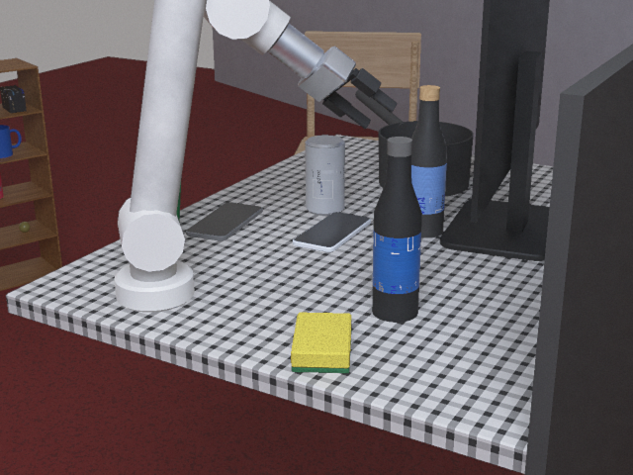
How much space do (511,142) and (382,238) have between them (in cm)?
35.7

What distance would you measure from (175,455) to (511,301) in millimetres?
1372

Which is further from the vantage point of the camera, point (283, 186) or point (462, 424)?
point (283, 186)

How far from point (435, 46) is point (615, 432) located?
12.156ft

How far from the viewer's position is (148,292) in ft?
3.86

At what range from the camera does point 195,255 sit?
1.36 metres

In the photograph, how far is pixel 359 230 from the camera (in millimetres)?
1446

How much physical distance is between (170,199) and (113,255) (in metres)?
0.25

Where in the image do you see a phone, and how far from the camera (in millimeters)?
(225,222), 1472 millimeters

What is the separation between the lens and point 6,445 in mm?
2386

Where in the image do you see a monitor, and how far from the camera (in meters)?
(505, 136), 1.313 meters

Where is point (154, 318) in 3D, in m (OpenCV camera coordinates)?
(-0.208, 0.104, 1.175)

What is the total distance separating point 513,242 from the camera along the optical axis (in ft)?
4.52

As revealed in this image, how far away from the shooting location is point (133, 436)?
2.42 meters

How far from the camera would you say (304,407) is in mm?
2548

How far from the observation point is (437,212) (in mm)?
1413

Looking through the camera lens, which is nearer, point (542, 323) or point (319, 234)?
point (542, 323)

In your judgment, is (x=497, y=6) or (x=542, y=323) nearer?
(x=542, y=323)

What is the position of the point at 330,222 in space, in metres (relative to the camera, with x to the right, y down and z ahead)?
(0.023, -0.025, 1.469)
